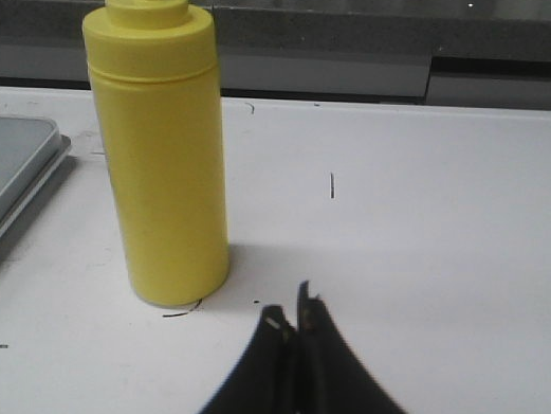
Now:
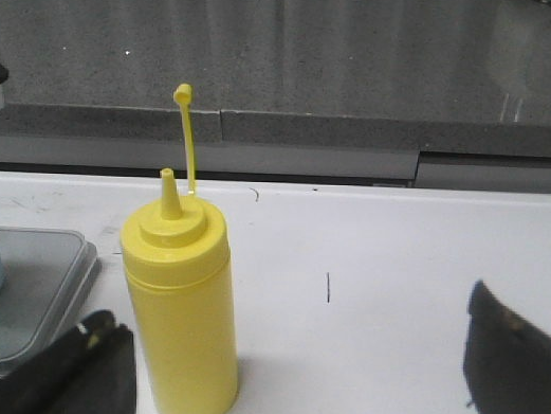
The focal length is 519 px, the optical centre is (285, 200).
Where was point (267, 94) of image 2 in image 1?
out of view
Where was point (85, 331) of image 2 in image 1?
on the gripper
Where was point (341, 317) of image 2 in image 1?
[347, 210]
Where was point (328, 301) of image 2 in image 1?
[332, 197]
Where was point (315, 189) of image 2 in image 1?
[317, 104]
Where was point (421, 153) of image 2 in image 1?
[433, 60]
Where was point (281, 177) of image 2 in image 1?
[280, 93]
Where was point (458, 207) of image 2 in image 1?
[474, 119]
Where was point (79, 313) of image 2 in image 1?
[48, 203]
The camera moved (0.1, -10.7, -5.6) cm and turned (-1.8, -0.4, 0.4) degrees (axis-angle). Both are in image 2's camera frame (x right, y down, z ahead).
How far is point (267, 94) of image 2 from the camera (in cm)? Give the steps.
Same point in image 1: out of view, so can't triangulate
Estimated depth ≈ 59.2 cm
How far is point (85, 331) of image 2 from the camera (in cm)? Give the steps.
Same point in image 1: it moves with the camera, so can't triangulate
Estimated depth ≈ 9.9 cm
